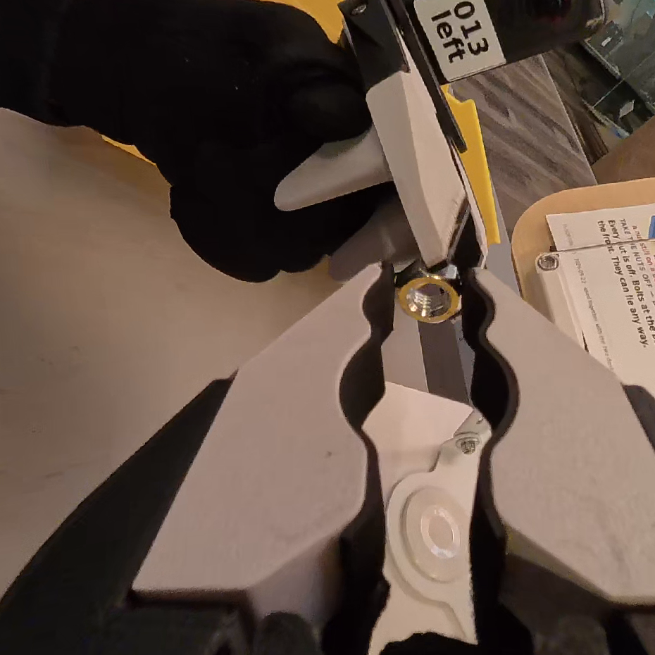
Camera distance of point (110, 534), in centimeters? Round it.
8
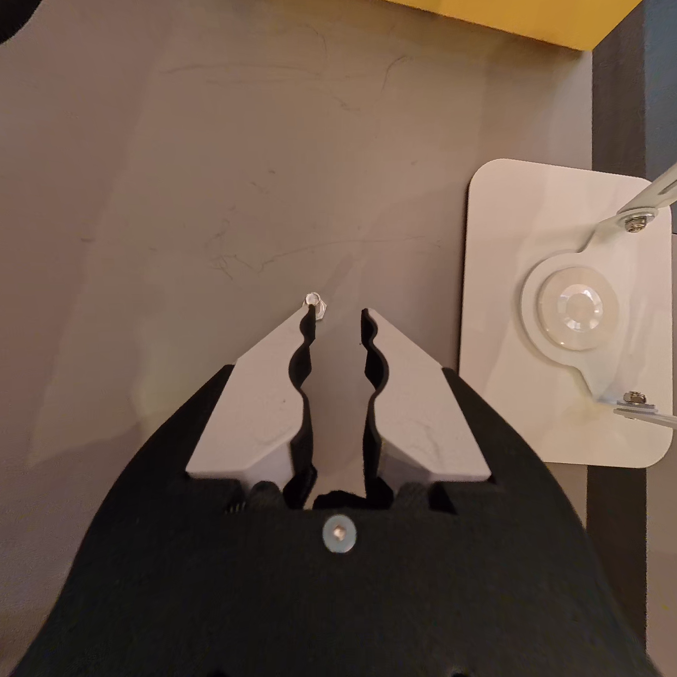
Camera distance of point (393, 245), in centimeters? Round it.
21
